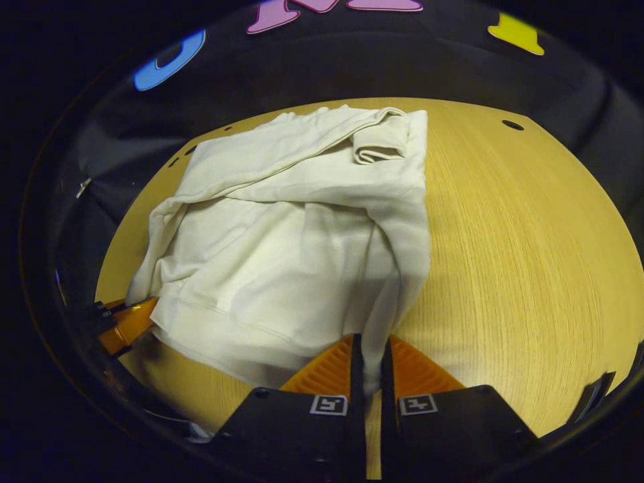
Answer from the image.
**Question:** What's the depth to the spot at pixel x=359, y=135? A rough figure will do.
**Answer:** Roughly 23 centimetres from the viewpoint.

**Question:** If you stretched a string from the spot at pixel x=237, y=310 straight to the spot at pixel x=462, y=249, how long would it be? A rough figure will do.
**Answer:** I'd say 20 centimetres.

**Question:** How far is the spot at pixel x=225, y=249 from the spot at pixel x=418, y=294? A rough figure will do.
**Answer:** Straight line: 17 centimetres.

**Question:** How far is the spot at pixel x=237, y=310 from me, looking through this camera? A rough figure will do.
**Answer:** I'd estimate 16 centimetres.

